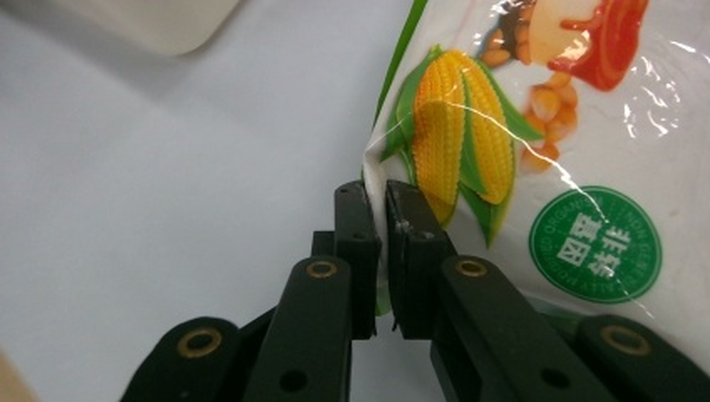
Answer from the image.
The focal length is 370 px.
Prompt: How much jaw opening does the round green seal require? Round it.
Response: 3 centimeters

Prompt: So how far is the round green seal at (x=596, y=245) from the snack bag at (x=578, y=126)?
(A) 3 centimeters
(B) 6 centimeters
Response: A

Prompt: Estimate the camera's range to the snack bag.
(A) 9 centimeters
(B) 4 centimeters
Response: A

